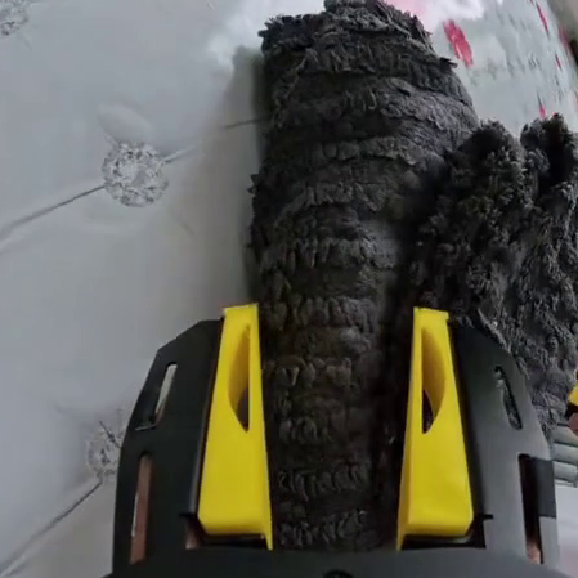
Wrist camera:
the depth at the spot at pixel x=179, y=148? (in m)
0.144 metres
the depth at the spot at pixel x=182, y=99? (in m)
0.142 metres
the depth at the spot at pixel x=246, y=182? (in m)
0.164 metres
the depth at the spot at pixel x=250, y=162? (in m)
0.165 metres
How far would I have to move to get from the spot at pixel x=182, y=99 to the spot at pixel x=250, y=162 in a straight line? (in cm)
4.2 centimetres
